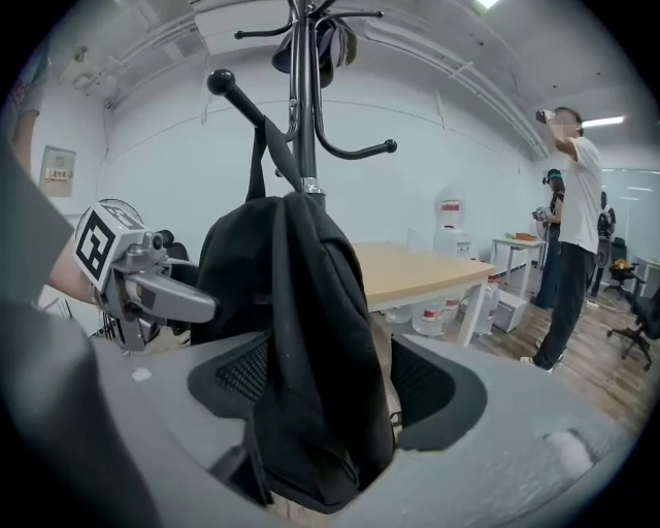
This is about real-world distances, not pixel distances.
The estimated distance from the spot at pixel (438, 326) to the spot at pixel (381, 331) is 52cm.
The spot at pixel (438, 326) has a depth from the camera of 114cm.
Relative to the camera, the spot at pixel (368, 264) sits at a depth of 68cm.
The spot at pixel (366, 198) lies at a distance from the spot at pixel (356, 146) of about 49cm.
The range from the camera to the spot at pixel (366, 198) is 133cm.
